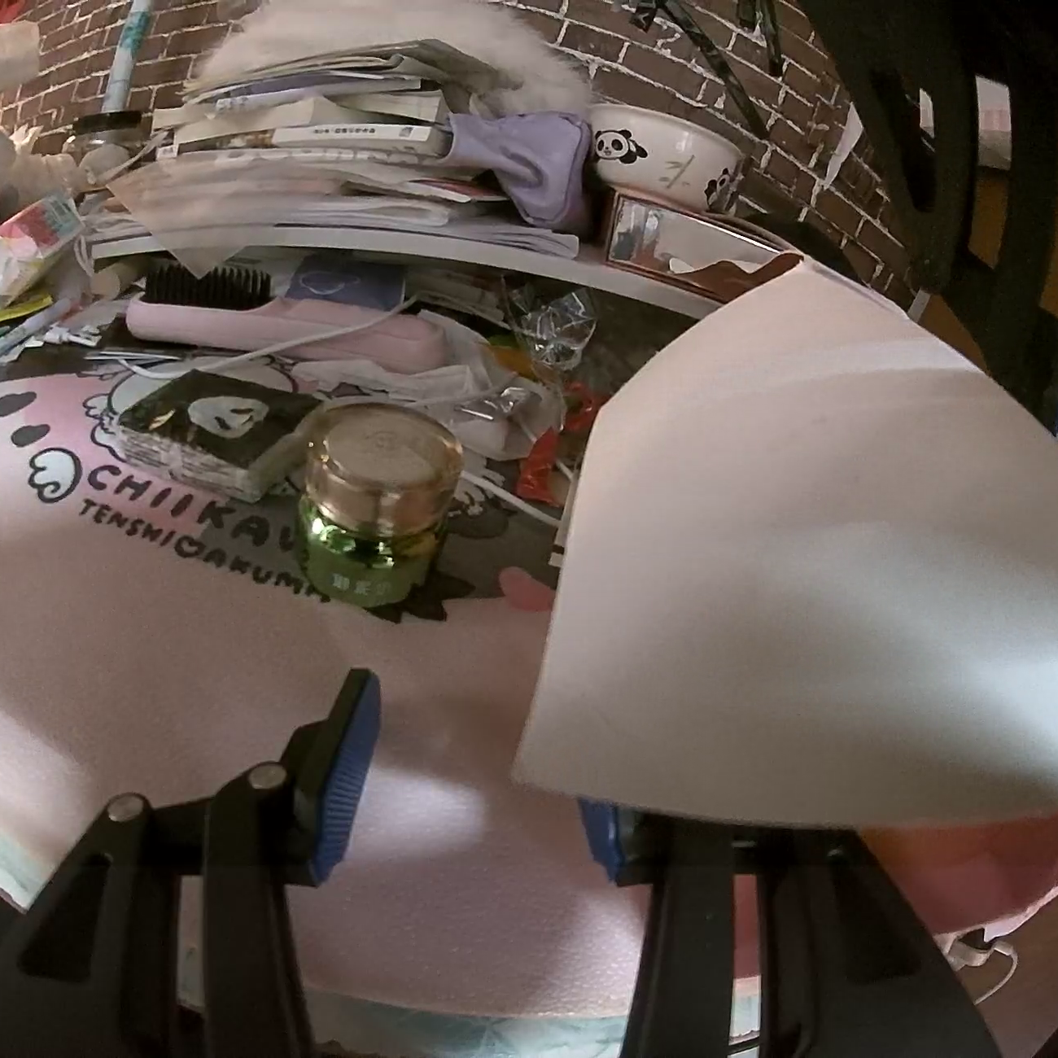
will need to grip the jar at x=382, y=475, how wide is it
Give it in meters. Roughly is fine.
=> It measures about 0.04 m.
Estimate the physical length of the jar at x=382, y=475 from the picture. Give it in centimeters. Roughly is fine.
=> close to 6 cm
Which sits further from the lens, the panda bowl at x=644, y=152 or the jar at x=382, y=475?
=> The panda bowl lies farther out.
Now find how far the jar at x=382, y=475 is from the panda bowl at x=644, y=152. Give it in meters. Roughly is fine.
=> 0.28 m
